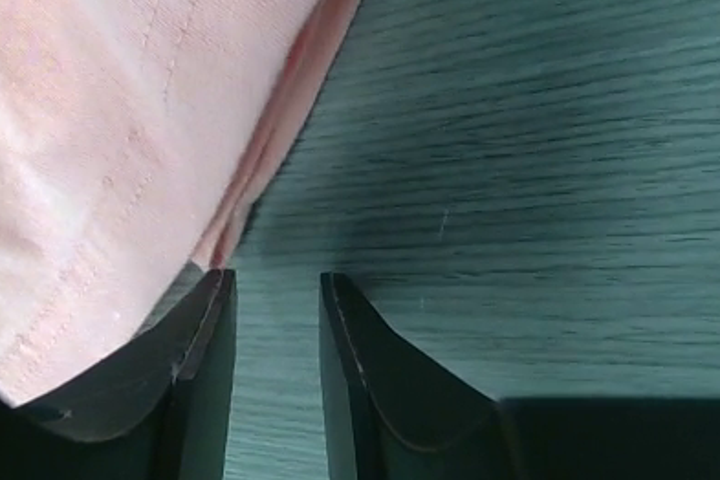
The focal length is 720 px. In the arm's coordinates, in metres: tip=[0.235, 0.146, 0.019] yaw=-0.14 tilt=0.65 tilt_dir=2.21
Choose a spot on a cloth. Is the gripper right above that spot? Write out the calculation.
Cloth: pixel (17, 41)
Where the gripper would land: (294, 271)
Error right in the image ≈ -0.072 m
Error up in the image ≈ 0.043 m
Image right, in the arm's axes = (cos(yaw), sin(yaw)) = (cos(-0.14), sin(-0.14)) = (0.990, -0.140)
Image up, in the arm's axes = (-sin(yaw), cos(yaw)) = (0.140, 0.990)
Move = error right × image right + error up × image up = -0.072 × (0.990, -0.140) + 0.043 × (0.140, 0.990) = (-0.065, 0.053) m
New position = tip + move = (0.235, 0.146) + (-0.065, 0.053) = (0.170, 0.199) m
Length of the move = √((-0.065)² + 0.053²) = 0.084 m
Lined up (within 0.02 m)? 0.084 ≥ 0.02, so no
